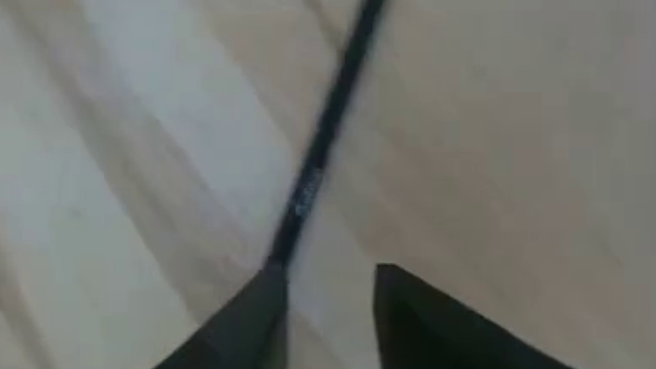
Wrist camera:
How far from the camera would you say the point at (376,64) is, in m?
Close to 0.137 m.
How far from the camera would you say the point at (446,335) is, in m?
Close to 0.075 m.
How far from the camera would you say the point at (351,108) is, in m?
Close to 0.137 m.
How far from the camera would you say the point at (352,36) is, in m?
Close to 0.137 m.
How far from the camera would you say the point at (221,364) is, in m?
Close to 0.065 m.
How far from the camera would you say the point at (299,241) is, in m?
Close to 0.138 m.
